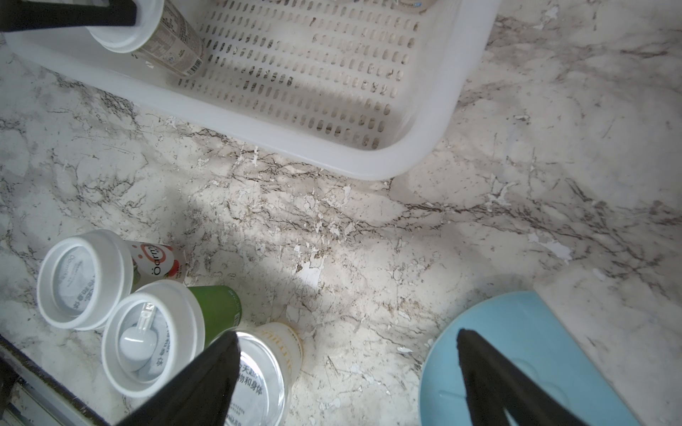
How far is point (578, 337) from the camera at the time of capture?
0.175m

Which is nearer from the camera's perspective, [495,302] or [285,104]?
[495,302]

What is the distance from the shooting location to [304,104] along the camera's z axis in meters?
0.240

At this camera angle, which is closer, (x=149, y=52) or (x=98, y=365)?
(x=149, y=52)

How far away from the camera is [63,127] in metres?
0.313

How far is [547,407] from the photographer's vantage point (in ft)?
0.204

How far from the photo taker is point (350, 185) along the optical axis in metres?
0.225

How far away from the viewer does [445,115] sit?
113 mm

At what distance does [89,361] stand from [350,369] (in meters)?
0.293

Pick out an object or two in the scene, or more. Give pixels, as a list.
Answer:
- round blue board (517,361)

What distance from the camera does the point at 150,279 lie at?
0.210 meters

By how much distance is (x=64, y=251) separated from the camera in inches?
7.33

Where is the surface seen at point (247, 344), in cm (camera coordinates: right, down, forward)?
(-6.5, 8.5, 16.5)

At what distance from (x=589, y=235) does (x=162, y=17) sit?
382 millimetres

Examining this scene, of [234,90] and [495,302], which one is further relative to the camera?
[234,90]

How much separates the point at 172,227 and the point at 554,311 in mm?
358

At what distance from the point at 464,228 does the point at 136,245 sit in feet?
0.933

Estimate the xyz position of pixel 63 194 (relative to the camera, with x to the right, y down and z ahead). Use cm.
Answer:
(-34.9, -2.0, 29.9)
